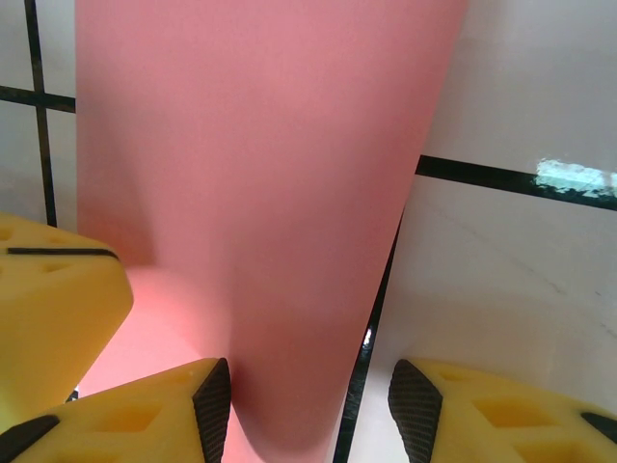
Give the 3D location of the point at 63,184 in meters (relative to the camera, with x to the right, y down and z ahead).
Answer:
(-0.071, -0.015, 0.110)

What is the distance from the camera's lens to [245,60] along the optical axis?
8.2cm

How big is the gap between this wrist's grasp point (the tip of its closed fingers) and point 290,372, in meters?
0.010

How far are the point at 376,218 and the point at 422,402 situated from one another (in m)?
0.039

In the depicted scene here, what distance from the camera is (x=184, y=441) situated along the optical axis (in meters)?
0.065

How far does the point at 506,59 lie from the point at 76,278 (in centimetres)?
9.5

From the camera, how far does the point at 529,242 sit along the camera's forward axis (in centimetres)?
7.4

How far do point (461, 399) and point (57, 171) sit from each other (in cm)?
11.8

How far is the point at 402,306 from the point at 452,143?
37mm

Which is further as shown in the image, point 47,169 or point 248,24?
point 47,169

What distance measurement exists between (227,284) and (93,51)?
6.7 centimetres

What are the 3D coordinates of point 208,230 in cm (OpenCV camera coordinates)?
(-2.5, -0.1, 9.7)

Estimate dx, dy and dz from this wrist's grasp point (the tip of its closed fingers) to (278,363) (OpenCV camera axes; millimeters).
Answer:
(-10, 0, 8)

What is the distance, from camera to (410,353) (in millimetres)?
88

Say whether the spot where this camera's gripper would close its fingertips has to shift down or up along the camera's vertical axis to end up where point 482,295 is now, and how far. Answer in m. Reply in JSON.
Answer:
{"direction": "up", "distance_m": 0.022}

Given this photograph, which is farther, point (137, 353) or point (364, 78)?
point (137, 353)

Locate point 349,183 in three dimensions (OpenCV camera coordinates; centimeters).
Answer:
(0.9, -1.1, 8.2)

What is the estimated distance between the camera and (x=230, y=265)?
98 millimetres

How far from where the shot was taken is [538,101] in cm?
6.7

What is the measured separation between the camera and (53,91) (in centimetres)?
10.2

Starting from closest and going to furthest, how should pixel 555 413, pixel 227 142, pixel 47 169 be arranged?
pixel 555 413
pixel 227 142
pixel 47 169

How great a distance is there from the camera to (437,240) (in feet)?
0.260

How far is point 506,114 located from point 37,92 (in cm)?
11.7

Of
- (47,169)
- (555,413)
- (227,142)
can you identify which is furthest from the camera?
(47,169)

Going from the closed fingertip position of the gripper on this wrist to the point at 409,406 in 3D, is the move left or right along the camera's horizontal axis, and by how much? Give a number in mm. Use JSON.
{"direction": "right", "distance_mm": 21}

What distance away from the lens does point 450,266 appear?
0.080 meters

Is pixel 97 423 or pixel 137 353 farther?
pixel 137 353
